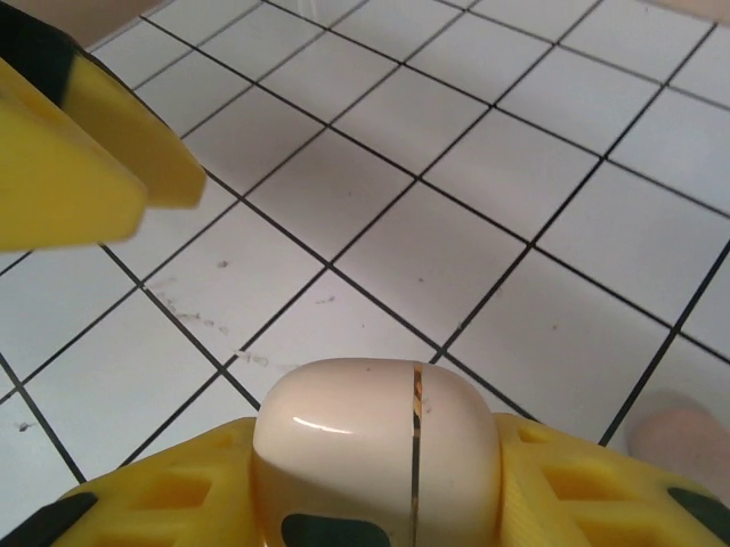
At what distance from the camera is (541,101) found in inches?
14.79

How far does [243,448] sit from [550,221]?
11.51 inches

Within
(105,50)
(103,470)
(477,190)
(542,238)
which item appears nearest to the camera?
(103,470)

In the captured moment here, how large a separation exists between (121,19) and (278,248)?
0.397 m

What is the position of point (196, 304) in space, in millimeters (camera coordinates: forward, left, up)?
(316, 118, -19)

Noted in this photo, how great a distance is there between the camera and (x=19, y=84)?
3.85 inches

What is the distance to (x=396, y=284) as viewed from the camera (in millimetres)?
307

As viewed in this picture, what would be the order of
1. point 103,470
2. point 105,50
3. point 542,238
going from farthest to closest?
point 105,50 > point 542,238 > point 103,470

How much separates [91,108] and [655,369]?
1.004 ft

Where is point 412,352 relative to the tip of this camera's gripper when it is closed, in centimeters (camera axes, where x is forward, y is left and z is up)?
(18.9, -2.8, -1.2)

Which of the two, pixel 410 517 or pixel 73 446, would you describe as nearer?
pixel 410 517

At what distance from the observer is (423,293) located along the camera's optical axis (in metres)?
0.302

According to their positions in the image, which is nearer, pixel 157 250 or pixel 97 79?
pixel 97 79

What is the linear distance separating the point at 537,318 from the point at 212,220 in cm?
24.9

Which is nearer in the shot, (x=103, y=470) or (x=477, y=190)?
(x=103, y=470)

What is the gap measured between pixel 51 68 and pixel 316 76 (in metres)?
0.309

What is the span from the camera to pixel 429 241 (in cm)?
32.1

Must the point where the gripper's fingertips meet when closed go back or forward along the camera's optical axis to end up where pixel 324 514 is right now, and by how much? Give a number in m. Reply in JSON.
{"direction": "back", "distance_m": 0.021}

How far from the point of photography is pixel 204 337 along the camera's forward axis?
30.3 cm

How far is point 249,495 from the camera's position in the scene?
0.255 ft

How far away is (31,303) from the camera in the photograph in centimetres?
33.3

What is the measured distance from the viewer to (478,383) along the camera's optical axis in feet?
0.881

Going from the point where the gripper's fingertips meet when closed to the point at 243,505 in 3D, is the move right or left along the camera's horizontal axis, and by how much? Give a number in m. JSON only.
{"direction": "left", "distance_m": 0.022}

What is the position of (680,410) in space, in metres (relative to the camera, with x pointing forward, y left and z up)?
(0.244, -0.173, -0.073)

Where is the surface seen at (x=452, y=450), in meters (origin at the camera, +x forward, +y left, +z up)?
(0.069, -0.013, -0.026)

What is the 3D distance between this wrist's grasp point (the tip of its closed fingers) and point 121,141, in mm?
139

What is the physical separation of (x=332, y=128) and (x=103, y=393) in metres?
0.268
